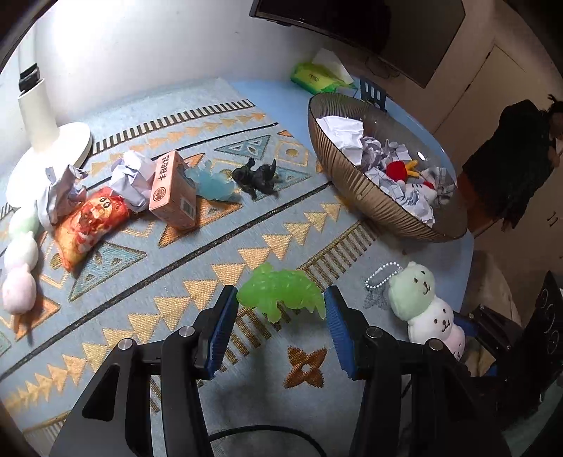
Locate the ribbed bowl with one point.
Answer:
(366,200)

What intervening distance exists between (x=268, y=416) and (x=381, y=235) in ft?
0.733

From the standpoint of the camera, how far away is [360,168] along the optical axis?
0.215 metres

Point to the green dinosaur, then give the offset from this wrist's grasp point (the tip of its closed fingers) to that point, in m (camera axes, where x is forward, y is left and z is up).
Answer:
(281,294), offset (-0.020, -0.002, 0.003)

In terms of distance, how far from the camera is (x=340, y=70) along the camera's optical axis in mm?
384

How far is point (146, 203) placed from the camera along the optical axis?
0.497 feet

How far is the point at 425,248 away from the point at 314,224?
0.180 metres

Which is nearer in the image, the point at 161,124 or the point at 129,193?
the point at 129,193

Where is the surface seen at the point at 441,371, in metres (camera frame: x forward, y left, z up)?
(0.047, -0.056, -0.047)

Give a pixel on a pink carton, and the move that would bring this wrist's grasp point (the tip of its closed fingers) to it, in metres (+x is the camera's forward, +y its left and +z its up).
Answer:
(174, 195), offset (0.013, 0.076, 0.063)

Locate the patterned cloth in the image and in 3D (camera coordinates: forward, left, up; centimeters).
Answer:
[175, 278], at (15.2, 8.0, -3.4)

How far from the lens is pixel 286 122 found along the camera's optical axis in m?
0.315

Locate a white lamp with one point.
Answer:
[45, 137]

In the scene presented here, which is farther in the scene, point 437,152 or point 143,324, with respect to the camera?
point 437,152

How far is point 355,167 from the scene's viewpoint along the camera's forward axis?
16.5cm

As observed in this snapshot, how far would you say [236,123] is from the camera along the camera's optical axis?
0.907 feet

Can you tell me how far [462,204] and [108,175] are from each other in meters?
0.463

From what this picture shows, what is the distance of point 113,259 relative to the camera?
5.55 inches

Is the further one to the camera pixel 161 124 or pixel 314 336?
pixel 161 124

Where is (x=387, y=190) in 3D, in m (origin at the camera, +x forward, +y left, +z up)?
(0.211, -0.118, 0.048)

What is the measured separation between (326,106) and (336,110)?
28 millimetres

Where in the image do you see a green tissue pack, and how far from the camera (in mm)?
(316, 76), 395 mm

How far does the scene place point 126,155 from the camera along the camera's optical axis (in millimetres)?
133
